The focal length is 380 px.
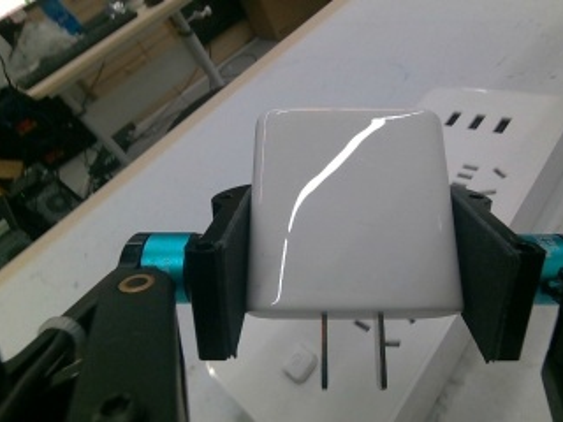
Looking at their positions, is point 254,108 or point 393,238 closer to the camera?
point 393,238

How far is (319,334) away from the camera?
16.0 cm

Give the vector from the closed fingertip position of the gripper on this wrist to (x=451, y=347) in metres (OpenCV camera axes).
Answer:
(0.048, 0.046, 0.032)

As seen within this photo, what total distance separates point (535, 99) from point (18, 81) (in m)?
1.472

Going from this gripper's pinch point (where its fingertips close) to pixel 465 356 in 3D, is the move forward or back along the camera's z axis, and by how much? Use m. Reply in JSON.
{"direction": "forward", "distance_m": 0.043}

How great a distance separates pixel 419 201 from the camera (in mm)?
76

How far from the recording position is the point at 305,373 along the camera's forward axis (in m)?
0.151

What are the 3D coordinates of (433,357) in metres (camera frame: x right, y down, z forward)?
(0.056, 0.054, 0.136)

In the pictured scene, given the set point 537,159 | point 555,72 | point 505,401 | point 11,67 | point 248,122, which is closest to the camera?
point 505,401

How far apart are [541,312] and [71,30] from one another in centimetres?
180.1

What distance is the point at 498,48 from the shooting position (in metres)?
0.289

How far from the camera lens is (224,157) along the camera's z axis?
35.7cm

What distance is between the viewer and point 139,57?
6.822 feet

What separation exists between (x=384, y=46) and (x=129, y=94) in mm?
1639

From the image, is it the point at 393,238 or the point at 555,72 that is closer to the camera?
the point at 393,238

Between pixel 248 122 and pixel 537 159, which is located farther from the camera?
pixel 248 122

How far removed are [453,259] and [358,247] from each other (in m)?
0.020

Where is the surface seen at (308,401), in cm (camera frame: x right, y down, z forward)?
(1.1, 7.2, 14.3)

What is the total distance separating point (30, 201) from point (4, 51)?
529 millimetres

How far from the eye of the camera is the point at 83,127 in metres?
2.495

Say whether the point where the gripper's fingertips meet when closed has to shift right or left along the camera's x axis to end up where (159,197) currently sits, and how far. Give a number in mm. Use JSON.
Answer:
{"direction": "left", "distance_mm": 129}

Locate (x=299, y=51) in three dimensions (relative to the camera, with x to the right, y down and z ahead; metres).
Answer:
(0.023, -0.188, 0.449)

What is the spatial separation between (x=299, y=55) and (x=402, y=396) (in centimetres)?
39.7

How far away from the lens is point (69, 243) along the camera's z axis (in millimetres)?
371

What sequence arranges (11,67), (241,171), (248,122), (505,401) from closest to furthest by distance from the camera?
1. (505,401)
2. (241,171)
3. (248,122)
4. (11,67)

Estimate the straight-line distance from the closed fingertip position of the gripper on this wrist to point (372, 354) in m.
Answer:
0.060

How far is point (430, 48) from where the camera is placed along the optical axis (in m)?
0.333
